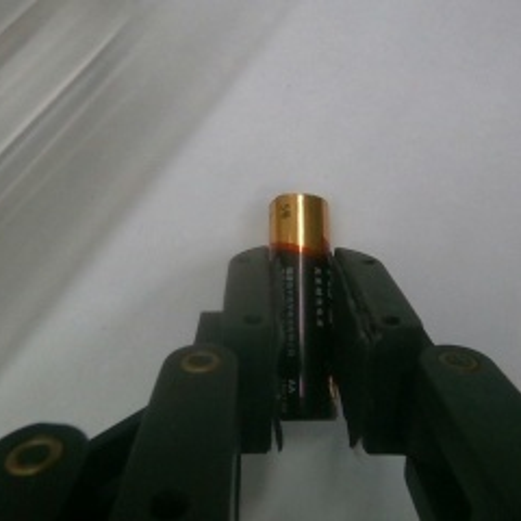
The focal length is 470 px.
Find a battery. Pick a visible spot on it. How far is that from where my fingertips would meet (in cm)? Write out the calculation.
Where the fingertips would meet: at (296, 291), depth: about 11.4 cm
Battery: at (300, 294), depth: about 9.1 cm
Ahead = object depth - fingertip depth = 9.1 - 11.4 = -2.3 cm
Right of the fingertips: about -0.1 cm
Down from the fingertips: about -0.1 cm
Straight-line distance = sqrt(ahead^2 + right^2 + down^2) = sqrt((-2.3)^2 + (-0.1)^2 + (-0.1)^2) = 2.3 cm
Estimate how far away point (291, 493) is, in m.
0.107
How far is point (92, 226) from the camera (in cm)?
11.8
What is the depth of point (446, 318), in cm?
12.0
